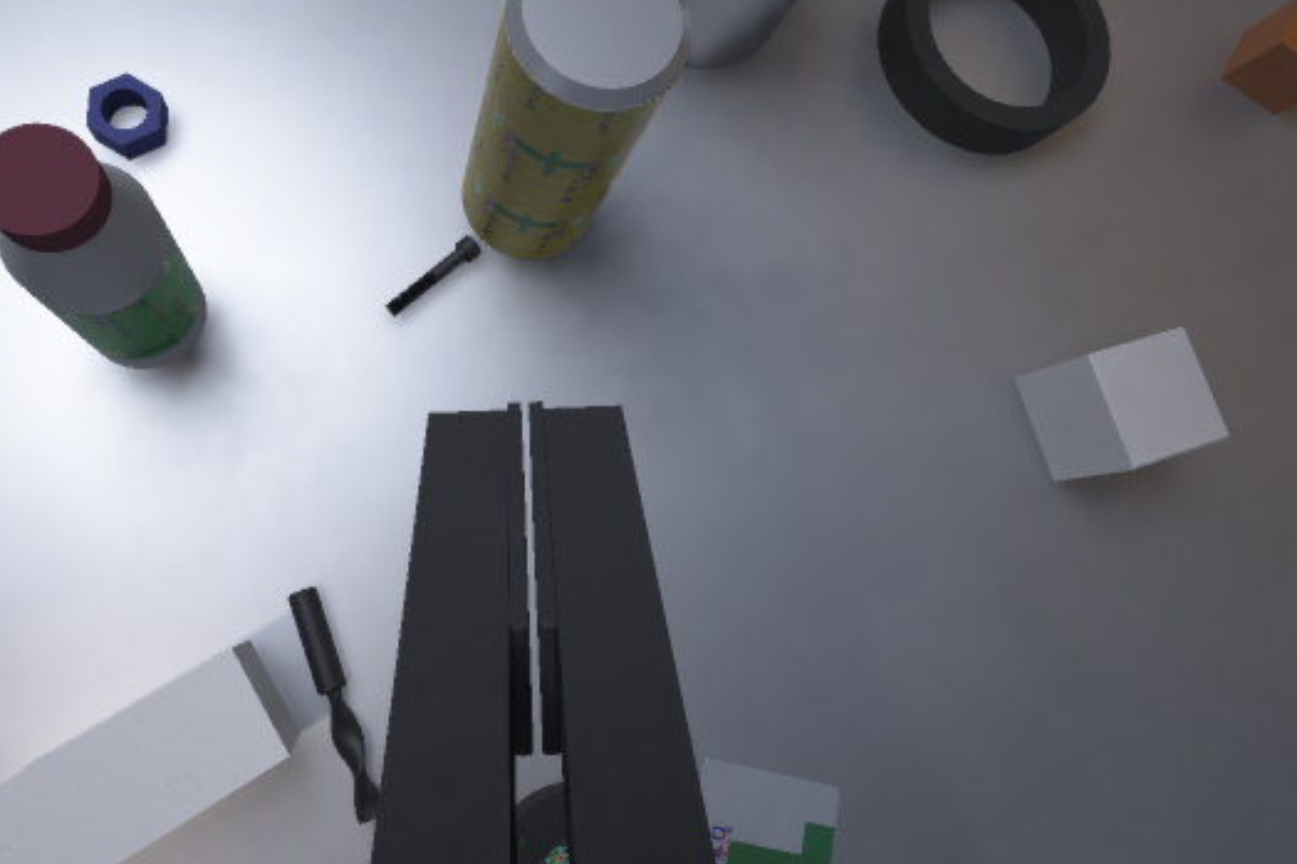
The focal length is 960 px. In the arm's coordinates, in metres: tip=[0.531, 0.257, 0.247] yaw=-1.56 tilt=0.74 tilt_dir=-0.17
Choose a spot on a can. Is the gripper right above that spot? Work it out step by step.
Can: pixel (570, 90)
Spot straight below the gripper: (422, 540)
Error right in the image ~ 0.033 m
Error up in the image ~ 0.112 m
Image right, in the arm's axes = (cos(yaw), sin(yaw)) = (cos(-1.56), sin(-1.56)) = (0.011, -1.000)
Image up, in the arm's axes = (-sin(yaw), cos(yaw)) = (1.000, 0.011)
Move = error right * image right + error up * image up = 0.033 * (0.011, -1.000) + 0.112 * (1.000, 0.011) = (0.112, -0.032) m
New position = tip + move = (0.531, 0.257) + (0.112, -0.032) = (0.643, 0.225) m
Length of the move = sqrt(0.112**2 + (-0.032)**2) = 0.116 m
Lined up (within 0.02 m)? 0.116 >= 0.02, so no
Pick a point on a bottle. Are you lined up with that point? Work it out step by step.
Bottle: pixel (87, 246)
Spot straight below the gripper: (422, 540)
Error right in the image ~ -0.093 m
Error up in the image ~ 0.075 m
Image right, in the arm's axes = (cos(yaw), sin(yaw)) = (cos(-1.56), sin(-1.56)) = (0.011, -1.000)
Image up, in the arm's axes = (-sin(yaw), cos(yaw)) = (1.000, 0.011)
Move = error right * image right + error up * image up = -0.093 * (0.011, -1.000) + 0.075 * (1.000, 0.011) = (0.074, 0.094) m
New position = tip + move = (0.531, 0.257) + (0.074, 0.094) = (0.605, 0.351) m
Length of the move = sqrt(0.074**2 + 0.094**2) = 0.120 m
Lined up (within 0.02 m)? 0.120 >= 0.02, so no
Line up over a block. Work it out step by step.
Block: pixel (117, 788)
Spot straight below the gripper: (422, 540)
Error right in the image ~ -0.092 m
Error up in the image ~ -0.070 m
Image right, in the arm's axes = (cos(yaw), sin(yaw)) = (cos(-1.56), sin(-1.56)) = (0.011, -1.000)
Image up, in the arm's axes = (-sin(yaw), cos(yaw)) = (1.000, 0.011)
Move = error right * image right + error up * image up = -0.092 * (0.011, -1.000) + (-0.070) * (1.000, 0.011) = (-0.071, 0.091) m
New position = tip + move = (0.531, 0.257) + (-0.071, 0.091) = (0.460, 0.348) m
Length of the move = sqrt((-0.071)**2 + 0.091**2) = 0.115 m
Lined up already (within 0.02 m)? 0.115 >= 0.02, so no
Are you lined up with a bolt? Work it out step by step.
Bolt: pixel (436, 273)
Spot straight below the gripper: (422, 540)
Error right in the image ~ 0.006 m
Error up in the image ~ 0.101 m
Image right, in the arm's axes = (cos(yaw), sin(yaw)) = (cos(-1.56), sin(-1.56)) = (0.011, -1.000)
Image up, in the arm's axes = (-sin(yaw), cos(yaw)) = (1.000, 0.011)
Move = error right * image right + error up * image up = 0.006 * (0.011, -1.000) + 0.101 * (1.000, 0.011) = (0.101, -0.005) m
New position = tip + move = (0.531, 0.257) + (0.101, -0.005) = (0.632, 0.252) m
Length of the move = sqrt(0.101**2 + (-0.005)**2) = 0.101 m
Lined up (within 0.02 m)? 0.101 >= 0.02, so no
